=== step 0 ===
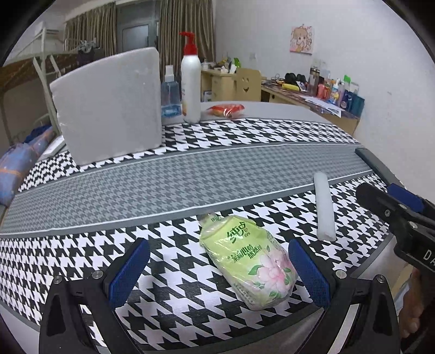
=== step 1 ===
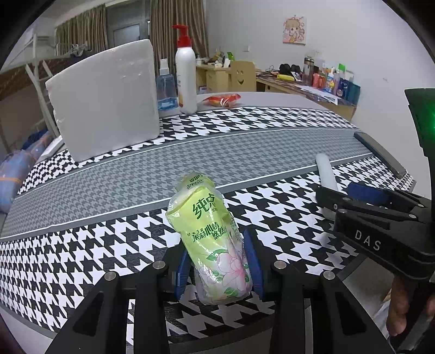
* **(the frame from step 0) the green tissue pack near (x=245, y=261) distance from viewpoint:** 10.6 centimetres
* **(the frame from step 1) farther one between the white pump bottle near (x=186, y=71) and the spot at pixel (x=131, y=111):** The white pump bottle near (x=186, y=71)
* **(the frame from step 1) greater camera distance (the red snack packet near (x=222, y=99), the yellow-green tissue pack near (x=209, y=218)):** The red snack packet
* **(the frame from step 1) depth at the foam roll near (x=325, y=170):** 17.9 centimetres
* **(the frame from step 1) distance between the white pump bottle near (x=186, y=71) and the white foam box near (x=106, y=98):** 16.3 centimetres
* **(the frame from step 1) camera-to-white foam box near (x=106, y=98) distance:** 17.1 centimetres
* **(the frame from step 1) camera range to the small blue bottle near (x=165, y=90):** 32.8 centimetres
